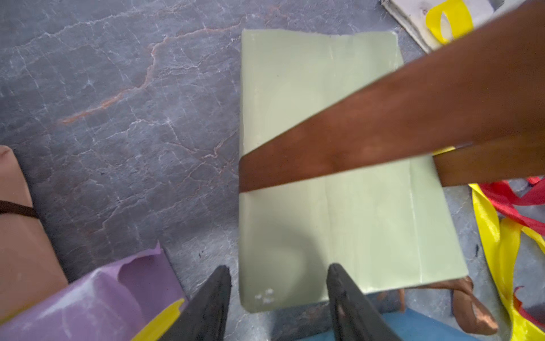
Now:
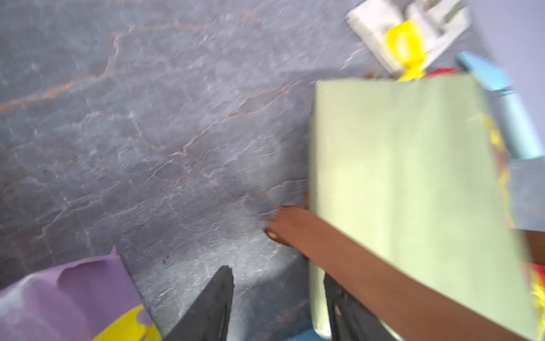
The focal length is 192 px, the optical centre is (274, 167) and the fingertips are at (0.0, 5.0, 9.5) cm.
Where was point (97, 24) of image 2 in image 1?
[137, 37]
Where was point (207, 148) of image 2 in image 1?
[235, 149]
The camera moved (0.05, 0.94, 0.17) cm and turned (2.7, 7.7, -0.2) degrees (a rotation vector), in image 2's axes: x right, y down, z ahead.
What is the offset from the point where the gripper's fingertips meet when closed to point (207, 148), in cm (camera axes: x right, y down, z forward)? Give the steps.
Same point in image 1: (235, 149)
Lens distortion: small
Without the rotation = (235, 149) rotated by (-2.7, -7.7, 0.2) degrees = (207, 157)
Parallax in y = 157 - 148 = 9 px, too small to triangulate
Estimated depth ≈ 18.1 cm
Right of the camera = (x - centre x) * depth / focal length = (207 - 274) * 18.1 / 192 = -6.3 cm
Down from the camera = (y - centre y) * depth / focal length = (148 - 167) * 18.1 / 192 = -1.8 cm
From the fingertips = (right, down, depth) - fingertips = (-6.3, -1.8, 18.1) - (0.0, 5.0, 9.5) = (-6.3, -6.8, 8.6) cm
Between the fingers? no
